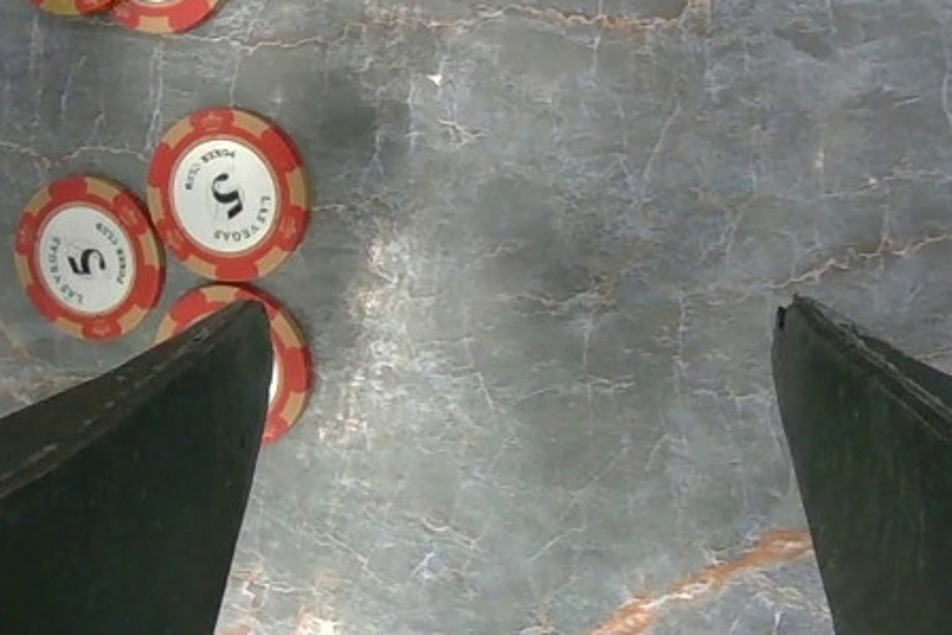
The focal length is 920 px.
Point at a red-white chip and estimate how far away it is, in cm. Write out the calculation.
Pixel: (224, 177)
Endpoints: (168, 132), (288, 252)
Span in the image = sqrt((288 - 168)^2 + (252 - 132)^2) = 170 px
Actual span: about 3.9 cm
Depth = focal length * actual span / span in the image = 920 * 3.9 / 170 = 21.1 cm
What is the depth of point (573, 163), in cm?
19.4
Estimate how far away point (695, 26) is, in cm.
18.4
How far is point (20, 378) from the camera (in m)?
0.23
